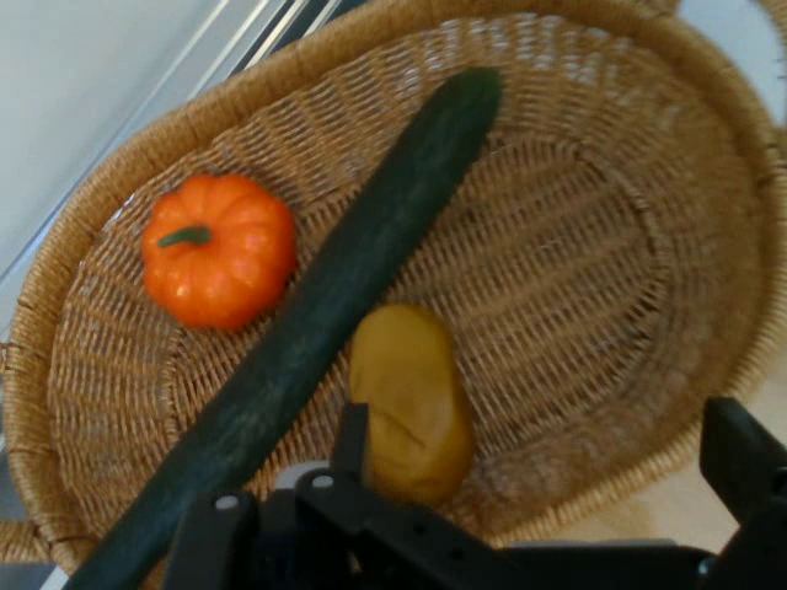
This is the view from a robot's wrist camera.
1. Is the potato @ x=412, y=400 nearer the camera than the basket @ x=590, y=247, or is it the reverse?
potato
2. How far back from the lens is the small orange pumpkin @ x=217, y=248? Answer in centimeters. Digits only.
37.2
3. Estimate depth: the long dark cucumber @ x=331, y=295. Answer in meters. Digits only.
0.348
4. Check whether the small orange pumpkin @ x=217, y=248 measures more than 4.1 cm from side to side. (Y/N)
Y
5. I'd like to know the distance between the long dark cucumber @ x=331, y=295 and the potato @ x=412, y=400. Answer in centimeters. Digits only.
6.7
